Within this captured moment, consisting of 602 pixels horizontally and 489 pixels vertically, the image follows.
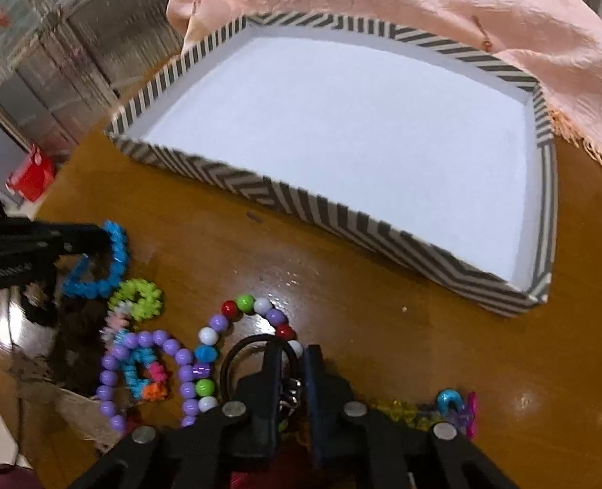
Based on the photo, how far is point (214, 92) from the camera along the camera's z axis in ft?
0.819

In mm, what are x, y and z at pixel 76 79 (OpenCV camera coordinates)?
(-1006, -811, 879)

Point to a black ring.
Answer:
[232, 354]

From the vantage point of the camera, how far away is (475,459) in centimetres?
4.5

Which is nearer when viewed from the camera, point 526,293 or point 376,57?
point 526,293

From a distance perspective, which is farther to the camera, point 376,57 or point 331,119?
point 376,57

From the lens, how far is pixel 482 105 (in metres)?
0.198

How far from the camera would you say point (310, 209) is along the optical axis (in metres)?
0.145

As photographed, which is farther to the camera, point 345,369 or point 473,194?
point 473,194

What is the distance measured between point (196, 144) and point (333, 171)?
11.4cm

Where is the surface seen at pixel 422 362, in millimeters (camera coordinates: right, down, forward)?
(60, 56, 125)

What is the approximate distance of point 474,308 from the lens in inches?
5.24

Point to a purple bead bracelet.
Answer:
(145, 338)

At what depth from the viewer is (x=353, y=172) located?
179mm

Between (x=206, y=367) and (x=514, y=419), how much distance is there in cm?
16.7

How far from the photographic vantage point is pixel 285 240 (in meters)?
0.167

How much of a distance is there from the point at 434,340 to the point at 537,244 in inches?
3.15

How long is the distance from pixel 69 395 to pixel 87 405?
0.60 inches

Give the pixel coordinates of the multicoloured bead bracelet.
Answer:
(248, 306)

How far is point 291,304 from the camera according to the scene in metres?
0.149
